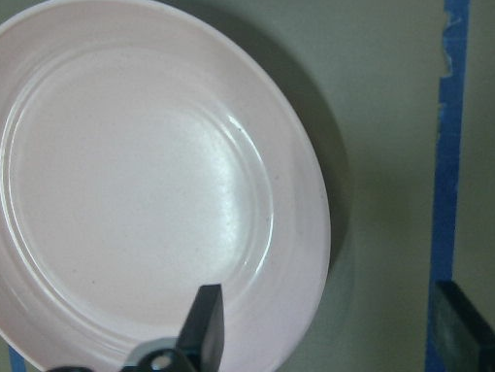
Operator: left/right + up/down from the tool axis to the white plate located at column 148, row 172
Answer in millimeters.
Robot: 84 mm to the left; 34 mm up
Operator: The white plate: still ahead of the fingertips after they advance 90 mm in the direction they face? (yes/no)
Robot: no
